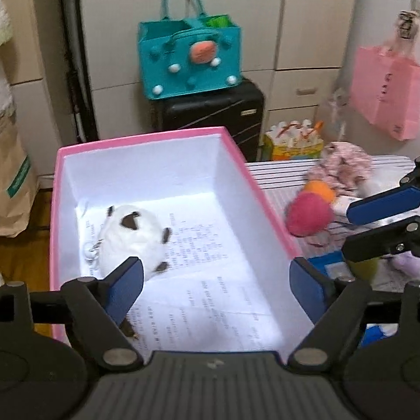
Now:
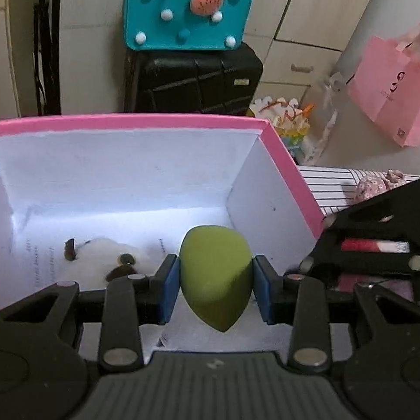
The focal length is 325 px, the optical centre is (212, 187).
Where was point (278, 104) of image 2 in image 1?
[292, 126]
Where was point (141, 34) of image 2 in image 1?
[157, 87]
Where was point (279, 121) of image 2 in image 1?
[294, 141]
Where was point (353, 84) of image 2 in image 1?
[352, 95]
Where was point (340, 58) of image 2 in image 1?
[340, 74]
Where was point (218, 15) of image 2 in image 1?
[216, 60]
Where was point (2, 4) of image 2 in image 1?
[38, 75]
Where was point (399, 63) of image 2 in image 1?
[385, 66]
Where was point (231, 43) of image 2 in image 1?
[233, 81]
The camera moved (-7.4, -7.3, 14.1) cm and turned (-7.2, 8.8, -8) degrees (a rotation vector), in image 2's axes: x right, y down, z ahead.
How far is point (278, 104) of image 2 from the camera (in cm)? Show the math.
Match in image 1: (292, 126)
Lens distortion: too large to triangulate
Depth ≈ 122.0 cm
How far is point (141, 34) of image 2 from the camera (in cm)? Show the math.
Match in image 1: (157, 87)
Lens distortion: too large to triangulate
Depth ≈ 66.0 cm
